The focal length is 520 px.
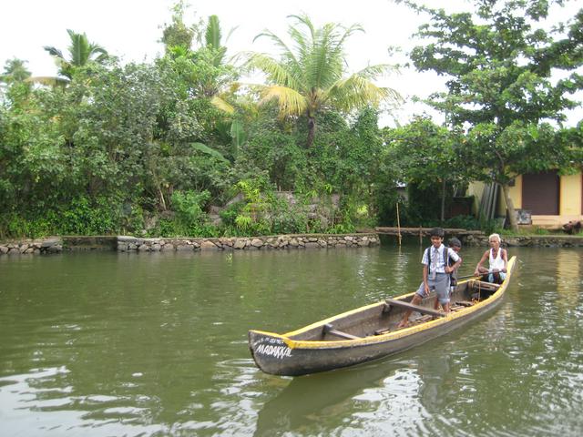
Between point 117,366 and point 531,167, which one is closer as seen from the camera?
point 117,366

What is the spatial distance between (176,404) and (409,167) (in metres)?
17.5

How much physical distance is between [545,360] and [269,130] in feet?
54.3

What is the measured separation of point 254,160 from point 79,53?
35.3ft

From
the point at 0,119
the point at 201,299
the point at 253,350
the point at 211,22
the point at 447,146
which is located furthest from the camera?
the point at 211,22

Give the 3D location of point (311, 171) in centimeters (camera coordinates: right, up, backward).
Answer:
(79, 189, -2097)

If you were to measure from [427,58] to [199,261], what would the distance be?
12.4m

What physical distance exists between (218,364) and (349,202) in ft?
51.9

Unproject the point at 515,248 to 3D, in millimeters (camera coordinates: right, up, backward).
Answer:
(8233, -1123, -19172)

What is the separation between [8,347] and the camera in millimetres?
6816

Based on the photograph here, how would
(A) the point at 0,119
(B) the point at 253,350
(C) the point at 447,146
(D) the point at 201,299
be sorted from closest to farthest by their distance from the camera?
(B) the point at 253,350 → (D) the point at 201,299 → (A) the point at 0,119 → (C) the point at 447,146

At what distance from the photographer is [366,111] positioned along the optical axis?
21.7 meters

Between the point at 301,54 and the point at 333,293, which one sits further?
the point at 301,54

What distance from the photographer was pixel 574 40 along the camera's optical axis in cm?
1842

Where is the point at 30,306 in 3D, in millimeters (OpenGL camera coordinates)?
(-4577, -1542, -9133)

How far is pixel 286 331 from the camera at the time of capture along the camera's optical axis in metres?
7.62

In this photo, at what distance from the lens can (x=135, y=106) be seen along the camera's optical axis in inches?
727

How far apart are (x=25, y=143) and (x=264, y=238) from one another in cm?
852

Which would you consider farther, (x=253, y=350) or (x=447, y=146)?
(x=447, y=146)

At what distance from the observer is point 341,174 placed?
21109mm

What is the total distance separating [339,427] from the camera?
15.3 ft

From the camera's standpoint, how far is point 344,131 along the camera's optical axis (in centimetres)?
2161

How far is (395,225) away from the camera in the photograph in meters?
23.3
